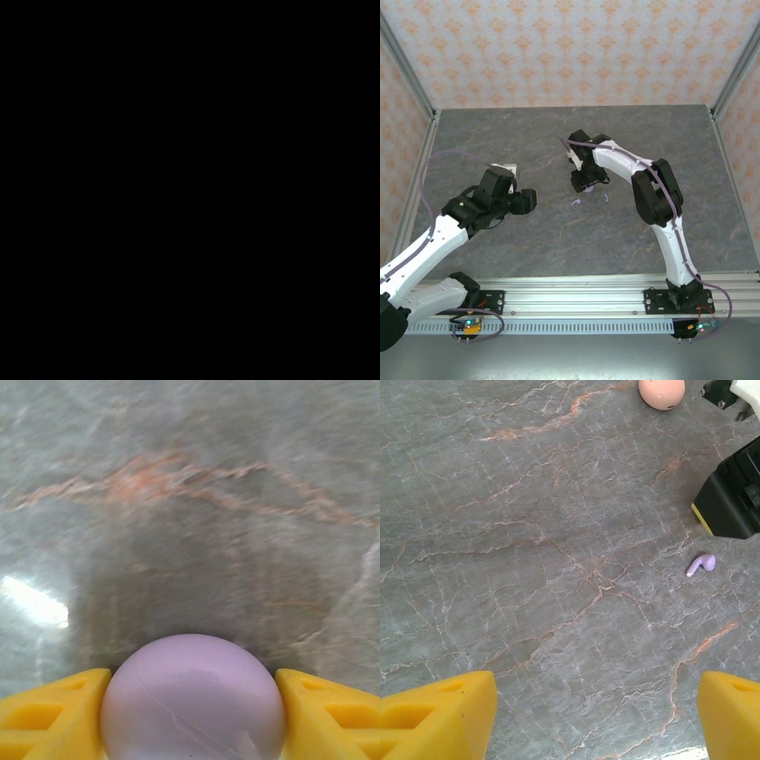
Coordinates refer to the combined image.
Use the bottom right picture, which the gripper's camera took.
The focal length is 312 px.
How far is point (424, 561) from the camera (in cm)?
23.8
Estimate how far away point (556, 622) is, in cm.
25.3
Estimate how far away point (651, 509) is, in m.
0.30
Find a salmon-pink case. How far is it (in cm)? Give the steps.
Pixel: (662, 393)
Endpoints: (641, 395), (683, 395)
Apparent size = 683 - 641 = 42 px
Real size ≈ 4.4 cm
Distance from the camera = focal length * real size / apparent size = 312 * 4.4 / 42 = 32.7 cm
